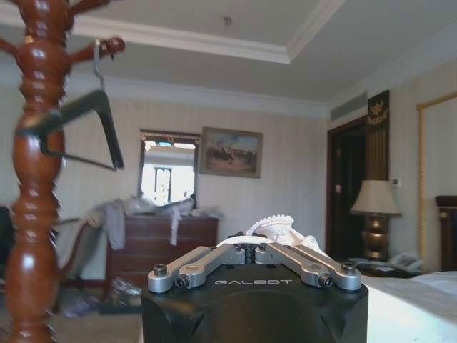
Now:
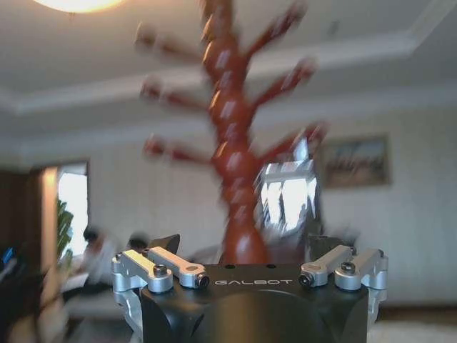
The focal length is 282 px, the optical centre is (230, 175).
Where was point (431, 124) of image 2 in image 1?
[296, 132]
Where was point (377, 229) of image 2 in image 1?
[241, 214]
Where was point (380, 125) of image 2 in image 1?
[258, 124]
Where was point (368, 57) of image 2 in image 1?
[253, 59]
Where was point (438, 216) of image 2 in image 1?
[289, 207]
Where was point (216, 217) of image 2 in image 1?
[88, 187]
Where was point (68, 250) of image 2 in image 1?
out of view
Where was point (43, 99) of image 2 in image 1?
out of view
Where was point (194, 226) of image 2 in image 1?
[60, 194]
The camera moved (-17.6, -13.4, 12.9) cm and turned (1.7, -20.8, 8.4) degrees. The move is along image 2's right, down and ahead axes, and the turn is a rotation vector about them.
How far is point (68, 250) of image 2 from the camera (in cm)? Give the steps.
In image 1: out of view, so can't triangulate
Estimated depth: about 408.6 cm
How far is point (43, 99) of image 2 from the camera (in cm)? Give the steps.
In image 1: out of view, so can't triangulate
Estimated depth: about 287.7 cm
